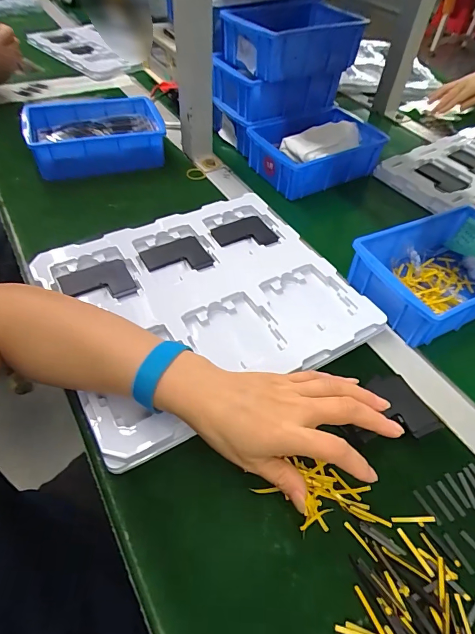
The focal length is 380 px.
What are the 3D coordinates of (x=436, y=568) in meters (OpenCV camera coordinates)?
(0.151, 0.191, 0.292)

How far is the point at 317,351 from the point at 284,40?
45.3cm

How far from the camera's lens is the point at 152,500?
1.009 ft

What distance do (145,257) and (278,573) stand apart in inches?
13.95

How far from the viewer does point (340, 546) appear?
29.9 cm

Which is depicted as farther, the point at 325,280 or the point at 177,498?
the point at 325,280

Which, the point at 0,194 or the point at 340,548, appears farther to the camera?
the point at 0,194

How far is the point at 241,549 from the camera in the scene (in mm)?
291

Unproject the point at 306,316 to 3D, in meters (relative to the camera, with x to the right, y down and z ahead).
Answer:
(0.077, 0.000, 0.431)

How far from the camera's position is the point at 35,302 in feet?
1.103

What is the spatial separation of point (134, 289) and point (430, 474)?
0.347 m

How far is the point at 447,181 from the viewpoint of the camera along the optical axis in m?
0.643

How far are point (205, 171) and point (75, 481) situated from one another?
51.2 centimetres

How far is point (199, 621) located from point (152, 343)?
0.201 m

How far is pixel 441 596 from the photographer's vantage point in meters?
0.279

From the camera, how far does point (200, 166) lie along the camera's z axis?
0.625m

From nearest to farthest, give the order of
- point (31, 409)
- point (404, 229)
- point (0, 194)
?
point (404, 229) < point (0, 194) < point (31, 409)

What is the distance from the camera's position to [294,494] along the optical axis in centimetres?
28.5

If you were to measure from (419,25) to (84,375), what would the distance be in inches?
32.17

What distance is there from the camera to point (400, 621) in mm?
269

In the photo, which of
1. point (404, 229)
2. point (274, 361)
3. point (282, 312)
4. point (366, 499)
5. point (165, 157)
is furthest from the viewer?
point (165, 157)

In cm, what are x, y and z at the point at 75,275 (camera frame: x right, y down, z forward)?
(-18.9, -4.8, 44.7)

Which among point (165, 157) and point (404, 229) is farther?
point (165, 157)
